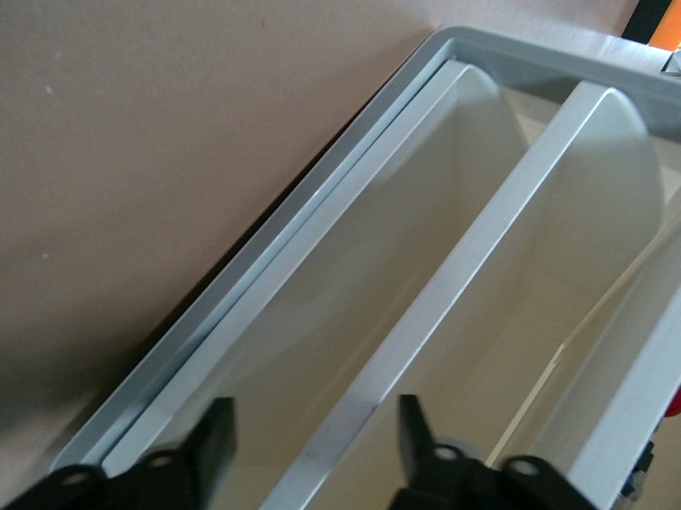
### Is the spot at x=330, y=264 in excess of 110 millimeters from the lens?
yes

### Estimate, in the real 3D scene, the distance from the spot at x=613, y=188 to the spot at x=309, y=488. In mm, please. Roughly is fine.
209

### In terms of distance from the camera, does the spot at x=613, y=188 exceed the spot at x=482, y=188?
no

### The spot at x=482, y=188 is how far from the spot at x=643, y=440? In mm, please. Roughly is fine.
173

